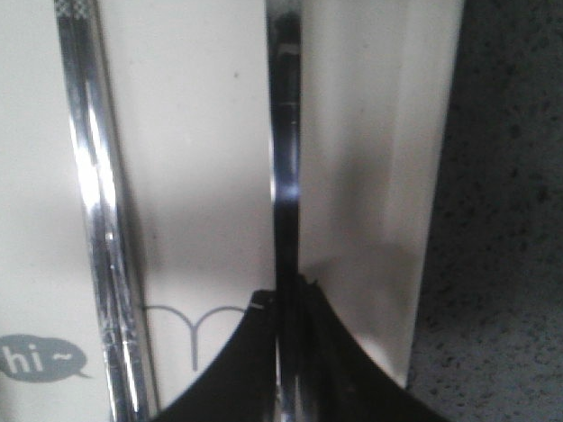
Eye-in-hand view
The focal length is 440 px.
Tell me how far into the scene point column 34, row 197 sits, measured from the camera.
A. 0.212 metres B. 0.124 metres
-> B
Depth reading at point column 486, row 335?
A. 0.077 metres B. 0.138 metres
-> B
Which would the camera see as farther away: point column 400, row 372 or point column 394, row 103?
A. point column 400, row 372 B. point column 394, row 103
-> A
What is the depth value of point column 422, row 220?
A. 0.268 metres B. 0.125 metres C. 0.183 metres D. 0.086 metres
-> B
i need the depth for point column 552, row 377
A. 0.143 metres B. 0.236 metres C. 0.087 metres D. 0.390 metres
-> A
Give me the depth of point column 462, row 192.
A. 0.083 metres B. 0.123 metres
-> B
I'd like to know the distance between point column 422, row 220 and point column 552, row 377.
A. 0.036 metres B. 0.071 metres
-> B
